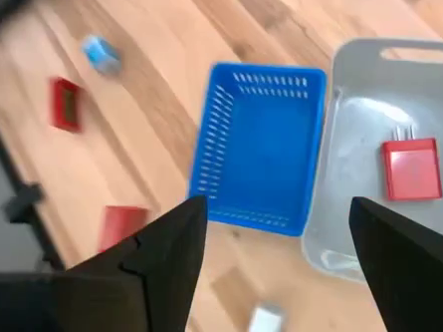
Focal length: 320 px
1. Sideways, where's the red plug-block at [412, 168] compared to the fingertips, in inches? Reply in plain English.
Laterally, the red plug-block at [412, 168] lies away from the gripper tips by 5.4 inches to the right.
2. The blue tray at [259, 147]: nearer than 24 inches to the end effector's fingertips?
Yes.
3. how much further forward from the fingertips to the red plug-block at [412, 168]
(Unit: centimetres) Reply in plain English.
In the gripper's forward direction, the gap from the tips to the red plug-block at [412, 168] measures 17.4 centimetres.
